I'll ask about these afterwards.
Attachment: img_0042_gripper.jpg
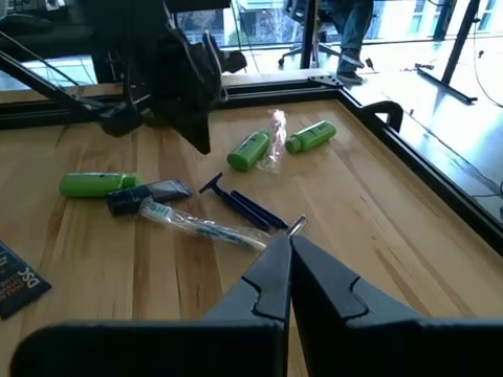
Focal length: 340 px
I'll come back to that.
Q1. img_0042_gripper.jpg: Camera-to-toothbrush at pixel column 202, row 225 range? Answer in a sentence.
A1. The estimated depth of the toothbrush at pixel column 202, row 225 from the camera is 41cm.

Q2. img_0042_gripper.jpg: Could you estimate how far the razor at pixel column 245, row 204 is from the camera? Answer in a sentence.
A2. The distance from the camera to the razor at pixel column 245, row 204 is 44cm.

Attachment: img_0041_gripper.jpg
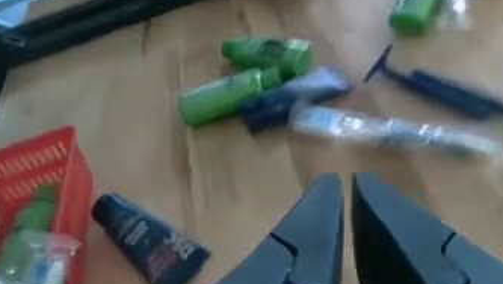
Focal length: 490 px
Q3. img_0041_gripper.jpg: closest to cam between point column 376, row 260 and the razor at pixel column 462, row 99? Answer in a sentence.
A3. Checking point column 376, row 260 against the razor at pixel column 462, row 99, the one with less depth is point column 376, row 260.

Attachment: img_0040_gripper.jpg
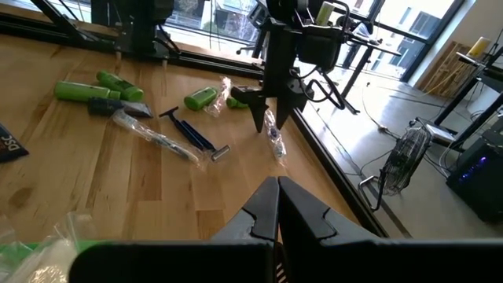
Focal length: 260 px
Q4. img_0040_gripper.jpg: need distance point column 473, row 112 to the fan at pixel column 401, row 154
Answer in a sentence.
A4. Going straight from point column 473, row 112 to the fan at pixel column 401, row 154 covers 291cm.

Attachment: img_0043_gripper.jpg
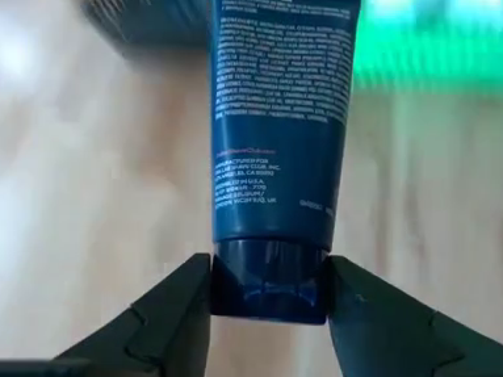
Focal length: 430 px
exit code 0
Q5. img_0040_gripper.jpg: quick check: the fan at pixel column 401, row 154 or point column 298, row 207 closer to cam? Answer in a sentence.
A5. In the comparison between the fan at pixel column 401, row 154 and point column 298, row 207, the closer to the camera is point column 298, row 207.

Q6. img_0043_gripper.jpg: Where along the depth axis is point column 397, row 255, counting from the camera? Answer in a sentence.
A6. The distance from the camera to point column 397, row 255 comes out to 22cm.

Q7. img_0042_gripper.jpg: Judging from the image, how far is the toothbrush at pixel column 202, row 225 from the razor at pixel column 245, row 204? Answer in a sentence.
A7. The 3D distance between the toothbrush at pixel column 202, row 225 and the razor at pixel column 245, row 204 comes to 6cm.

